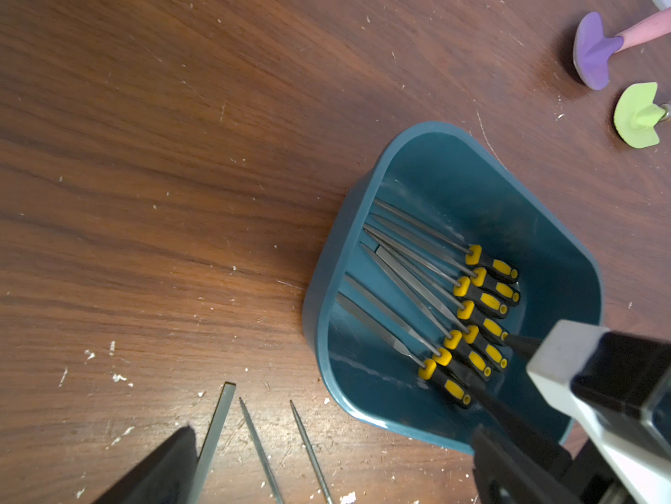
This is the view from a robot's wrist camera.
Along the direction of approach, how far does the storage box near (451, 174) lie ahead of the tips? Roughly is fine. Roughly 6 inches.
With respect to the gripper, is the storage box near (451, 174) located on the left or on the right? That's right.
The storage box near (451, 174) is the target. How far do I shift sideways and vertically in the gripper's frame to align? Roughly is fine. Go 3 inches right and 2 inches up.
